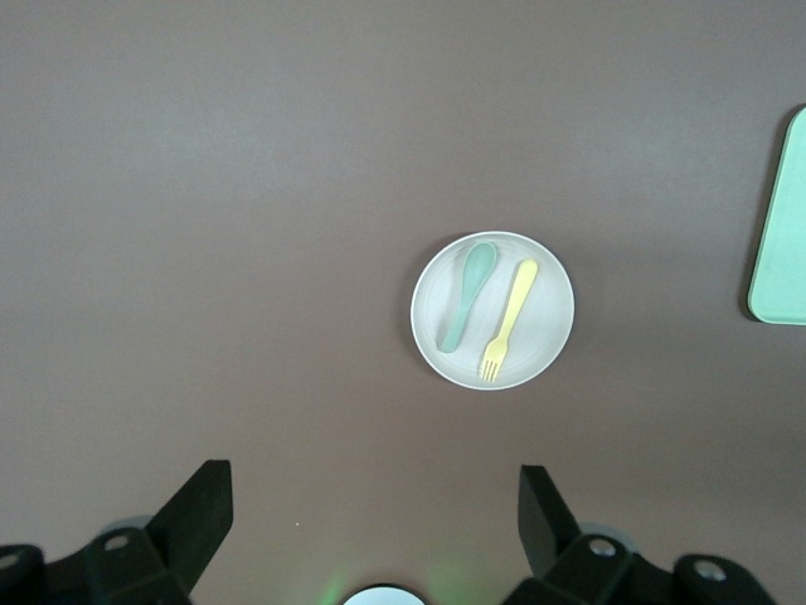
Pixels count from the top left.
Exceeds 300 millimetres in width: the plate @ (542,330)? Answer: nope
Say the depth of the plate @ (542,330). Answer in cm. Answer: Looks like 62.0 centimetres.
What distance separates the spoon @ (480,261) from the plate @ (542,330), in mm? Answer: Approximately 122 millimetres.
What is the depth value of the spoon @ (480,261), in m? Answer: Estimated at 0.593 metres.
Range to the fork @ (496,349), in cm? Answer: Roughly 62.2 centimetres from the viewpoint.
